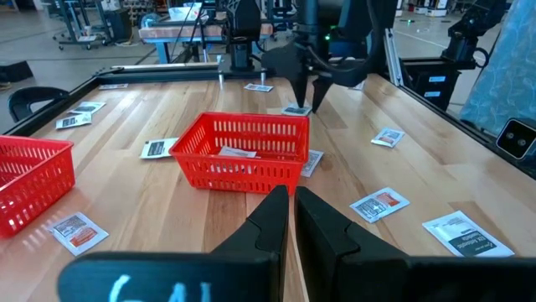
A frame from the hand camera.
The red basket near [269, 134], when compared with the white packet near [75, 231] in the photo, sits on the right.
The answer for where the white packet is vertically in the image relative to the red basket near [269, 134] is down.
